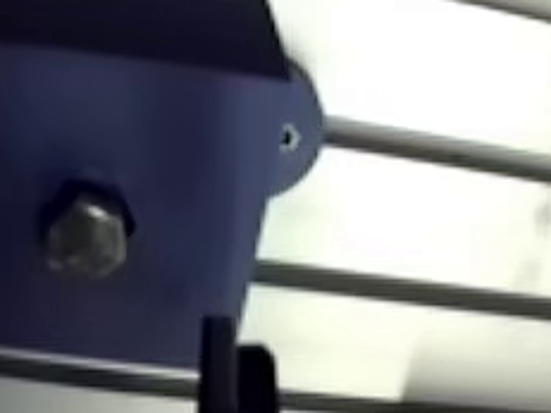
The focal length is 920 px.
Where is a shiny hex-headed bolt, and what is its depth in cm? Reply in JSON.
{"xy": [87, 227], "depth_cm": 18.4}
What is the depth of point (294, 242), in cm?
27.9
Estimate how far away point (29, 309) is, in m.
0.20
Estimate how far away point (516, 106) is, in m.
0.26
